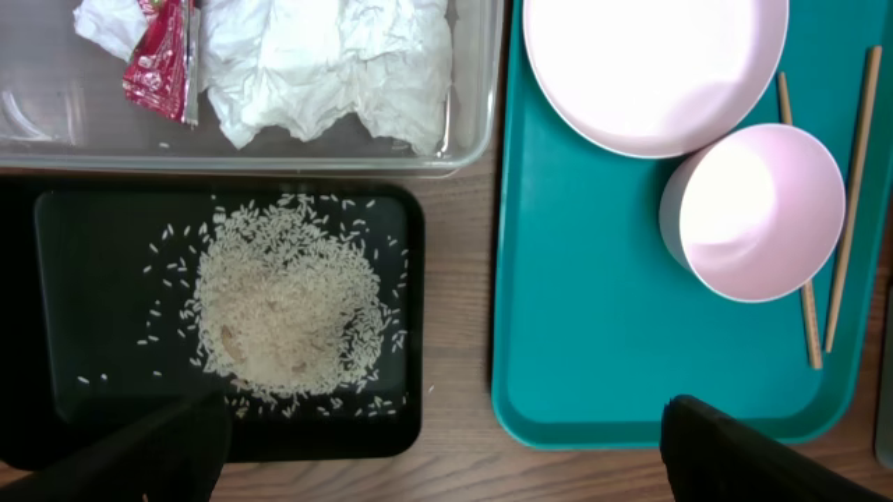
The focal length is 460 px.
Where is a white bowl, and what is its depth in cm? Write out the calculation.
Position in the image: (656, 67)
Edge pixels: (537, 78), (772, 78)
Span in pixels = 772 − 537 = 235 px
True span ≈ 16.9 cm
Depth = focal length × true span / span in pixels = 460 × 16.9 / 235 = 33.1 cm
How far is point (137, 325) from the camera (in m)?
0.32
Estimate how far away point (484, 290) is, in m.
0.34
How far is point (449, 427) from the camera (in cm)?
35.6
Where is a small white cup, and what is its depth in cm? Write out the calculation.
Position in the image: (755, 197)
Edge pixels: (699, 152), (817, 270)
Span in pixels = √((817 − 699)² + (270 − 152)²) = 167 px
True span ≈ 11.8 cm
Depth = focal length × true span / span in pixels = 460 × 11.8 / 167 = 32.5 cm
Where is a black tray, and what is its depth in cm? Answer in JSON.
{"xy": [101, 216], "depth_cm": 30.4}
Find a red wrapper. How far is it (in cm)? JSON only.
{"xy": [159, 75], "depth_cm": 25.0}
